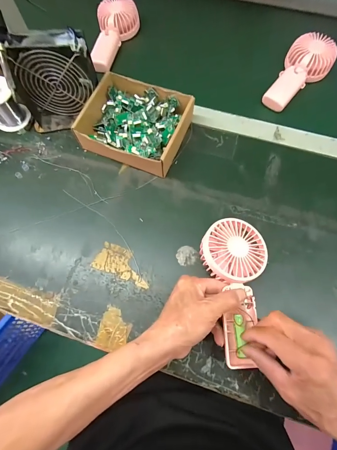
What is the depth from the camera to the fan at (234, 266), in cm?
32.0
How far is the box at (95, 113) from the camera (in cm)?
42.0
